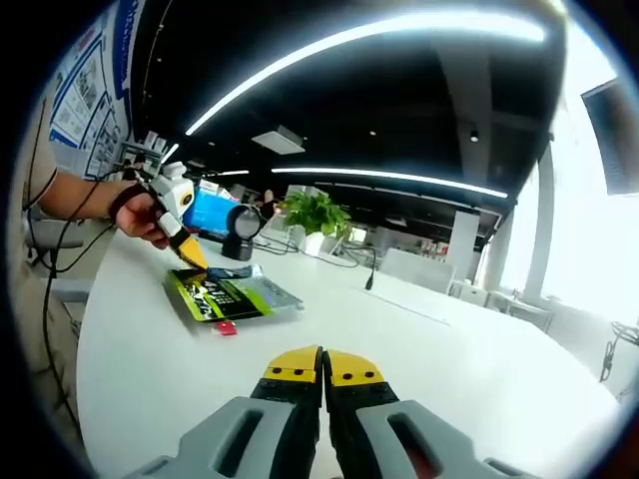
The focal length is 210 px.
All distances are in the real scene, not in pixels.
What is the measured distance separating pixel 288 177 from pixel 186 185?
5384 millimetres

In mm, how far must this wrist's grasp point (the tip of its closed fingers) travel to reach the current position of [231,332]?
120

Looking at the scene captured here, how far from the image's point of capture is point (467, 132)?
212.3 centimetres

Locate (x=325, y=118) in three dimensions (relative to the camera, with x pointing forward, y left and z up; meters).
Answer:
(2.992, 0.084, 2.081)

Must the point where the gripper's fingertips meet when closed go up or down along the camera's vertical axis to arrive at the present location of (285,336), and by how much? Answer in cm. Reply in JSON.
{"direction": "down", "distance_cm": 4.4}

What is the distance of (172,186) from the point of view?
251 millimetres

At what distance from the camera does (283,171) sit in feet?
16.807

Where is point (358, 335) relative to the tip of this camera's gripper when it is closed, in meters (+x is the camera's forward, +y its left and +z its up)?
(0.137, -0.026, -0.066)

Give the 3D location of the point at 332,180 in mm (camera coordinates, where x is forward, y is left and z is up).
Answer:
(5073, -46, 1635)

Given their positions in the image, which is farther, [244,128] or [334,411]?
[244,128]

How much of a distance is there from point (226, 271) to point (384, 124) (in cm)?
323.4

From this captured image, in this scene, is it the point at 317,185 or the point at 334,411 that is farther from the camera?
the point at 317,185

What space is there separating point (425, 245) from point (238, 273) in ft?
16.858

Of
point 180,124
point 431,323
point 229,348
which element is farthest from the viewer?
point 180,124

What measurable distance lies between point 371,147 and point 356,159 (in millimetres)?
613

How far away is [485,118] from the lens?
1695mm

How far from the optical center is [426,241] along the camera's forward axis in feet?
15.766

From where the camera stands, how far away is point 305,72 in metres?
2.018

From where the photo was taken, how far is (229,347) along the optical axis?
0.155 m

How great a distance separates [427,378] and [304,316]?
0.182m

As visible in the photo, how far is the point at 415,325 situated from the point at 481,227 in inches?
230.86

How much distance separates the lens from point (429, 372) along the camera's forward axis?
0.192m

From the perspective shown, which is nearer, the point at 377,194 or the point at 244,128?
the point at 244,128

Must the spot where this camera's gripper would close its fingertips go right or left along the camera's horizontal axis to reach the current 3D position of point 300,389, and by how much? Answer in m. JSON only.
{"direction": "left", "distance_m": 0.023}

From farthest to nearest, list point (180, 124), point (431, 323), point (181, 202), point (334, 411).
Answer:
point (180, 124) > point (431, 323) > point (181, 202) > point (334, 411)

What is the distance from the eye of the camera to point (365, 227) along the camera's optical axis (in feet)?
17.192

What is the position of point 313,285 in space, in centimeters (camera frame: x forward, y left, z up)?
(46.5, 4.0, -8.9)
